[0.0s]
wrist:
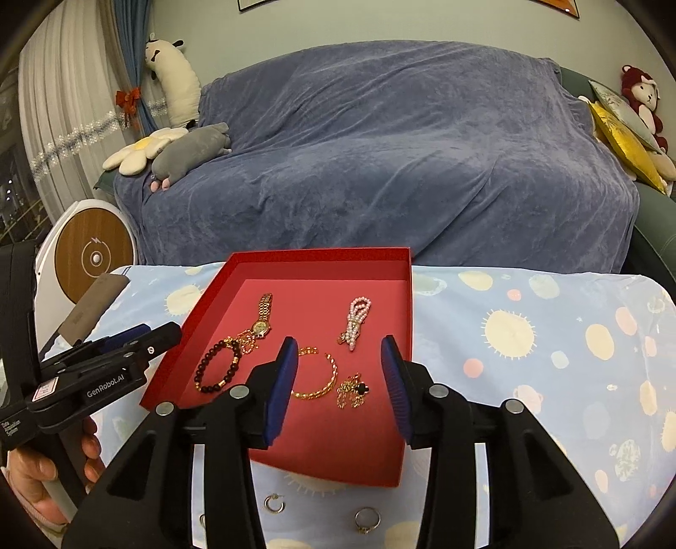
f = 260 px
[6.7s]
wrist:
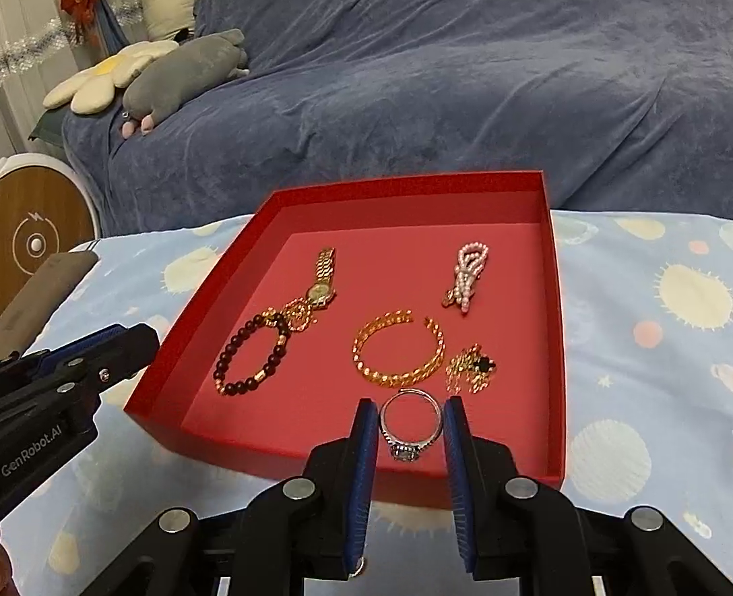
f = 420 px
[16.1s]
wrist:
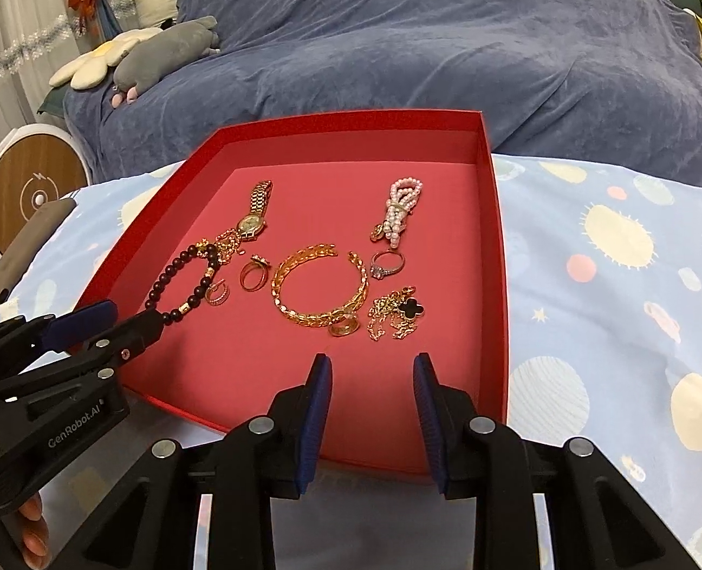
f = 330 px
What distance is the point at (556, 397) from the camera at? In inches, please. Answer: approximately 5.3 in
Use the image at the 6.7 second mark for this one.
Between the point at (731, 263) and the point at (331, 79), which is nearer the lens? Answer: the point at (731, 263)
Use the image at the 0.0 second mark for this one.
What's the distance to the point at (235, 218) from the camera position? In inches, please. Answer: approximately 32.9 in
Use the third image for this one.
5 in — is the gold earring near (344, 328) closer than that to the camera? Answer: no
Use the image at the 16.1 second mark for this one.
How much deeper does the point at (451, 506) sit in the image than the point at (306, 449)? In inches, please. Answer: approximately 1.4 in
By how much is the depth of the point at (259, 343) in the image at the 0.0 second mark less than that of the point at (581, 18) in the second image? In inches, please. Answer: 19.0 in
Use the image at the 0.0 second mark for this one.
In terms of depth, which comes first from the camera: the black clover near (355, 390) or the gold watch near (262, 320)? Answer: the black clover
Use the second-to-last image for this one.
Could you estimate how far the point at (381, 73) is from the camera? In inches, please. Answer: approximately 31.3 in
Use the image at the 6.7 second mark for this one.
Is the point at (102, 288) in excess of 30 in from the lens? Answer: no
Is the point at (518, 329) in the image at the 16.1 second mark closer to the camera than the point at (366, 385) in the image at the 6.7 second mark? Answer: yes
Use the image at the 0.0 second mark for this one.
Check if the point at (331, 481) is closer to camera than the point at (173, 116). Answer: yes
